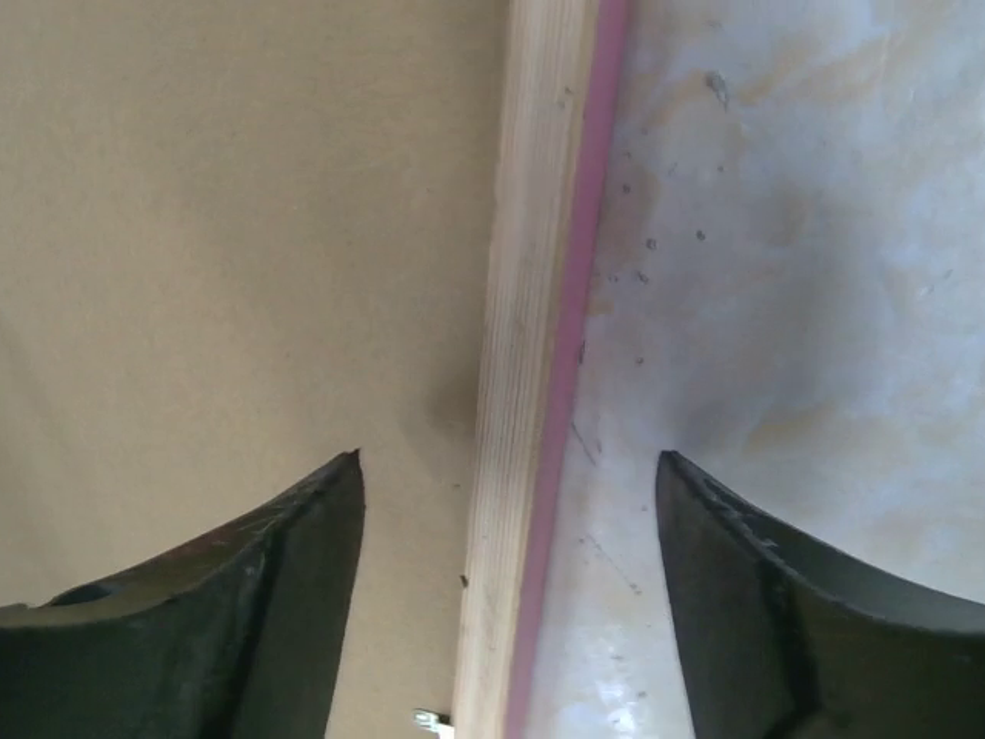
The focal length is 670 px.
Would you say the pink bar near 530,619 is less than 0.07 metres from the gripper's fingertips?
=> yes
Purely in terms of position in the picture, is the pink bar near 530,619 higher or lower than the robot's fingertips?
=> lower
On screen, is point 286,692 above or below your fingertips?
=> below
